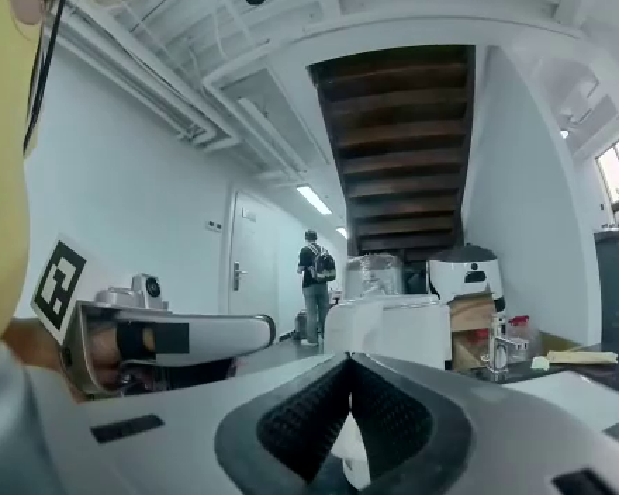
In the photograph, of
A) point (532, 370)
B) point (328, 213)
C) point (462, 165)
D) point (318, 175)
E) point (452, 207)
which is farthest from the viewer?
point (328, 213)

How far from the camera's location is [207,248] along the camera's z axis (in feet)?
7.400

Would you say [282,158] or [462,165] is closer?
[462,165]

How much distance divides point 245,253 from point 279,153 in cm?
131.0

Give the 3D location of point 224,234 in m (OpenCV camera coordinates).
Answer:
(-0.997, -0.158, 2.477)

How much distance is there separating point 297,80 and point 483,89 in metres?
1.531

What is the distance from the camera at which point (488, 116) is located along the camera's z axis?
119.5 centimetres

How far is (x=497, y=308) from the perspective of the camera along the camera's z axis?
1.136 m

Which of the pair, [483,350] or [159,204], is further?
[159,204]

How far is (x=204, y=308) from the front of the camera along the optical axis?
6.987ft

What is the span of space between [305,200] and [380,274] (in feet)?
9.731

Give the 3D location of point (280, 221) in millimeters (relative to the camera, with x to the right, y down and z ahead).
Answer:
(-480, -429, 3546)

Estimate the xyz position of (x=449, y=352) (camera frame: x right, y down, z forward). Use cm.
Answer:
(81.5, 63.3, 100.9)

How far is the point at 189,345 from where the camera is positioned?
4.39 inches

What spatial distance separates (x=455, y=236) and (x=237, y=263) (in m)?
2.744

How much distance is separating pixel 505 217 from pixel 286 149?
2.278 m

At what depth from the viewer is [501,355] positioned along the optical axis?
1.384 feet

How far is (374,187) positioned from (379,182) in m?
0.077

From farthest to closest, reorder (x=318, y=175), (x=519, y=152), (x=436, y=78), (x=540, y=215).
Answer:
(x=318, y=175), (x=436, y=78), (x=519, y=152), (x=540, y=215)

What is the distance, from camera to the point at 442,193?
2.030 metres

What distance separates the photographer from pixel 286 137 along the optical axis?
2.403 meters

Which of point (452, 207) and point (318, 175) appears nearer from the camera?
point (452, 207)

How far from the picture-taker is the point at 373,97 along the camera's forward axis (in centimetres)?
155.5
